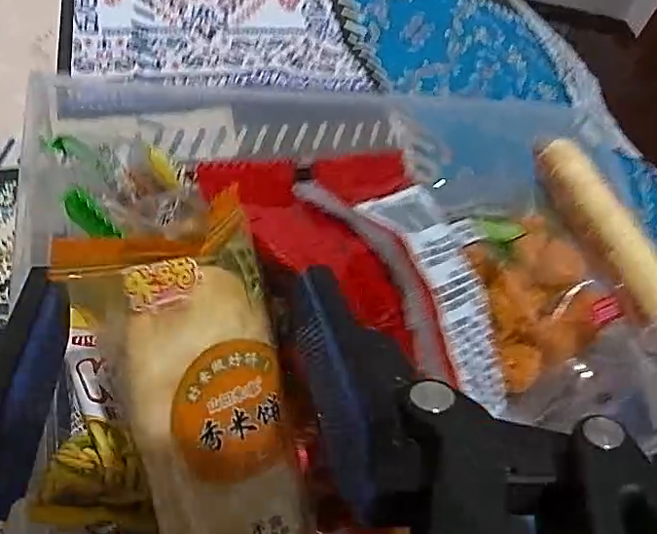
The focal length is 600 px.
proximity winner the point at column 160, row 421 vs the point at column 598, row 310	The point at column 160, row 421
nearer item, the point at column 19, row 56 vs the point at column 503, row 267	The point at column 503, row 267
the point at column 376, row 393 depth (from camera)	9 cm
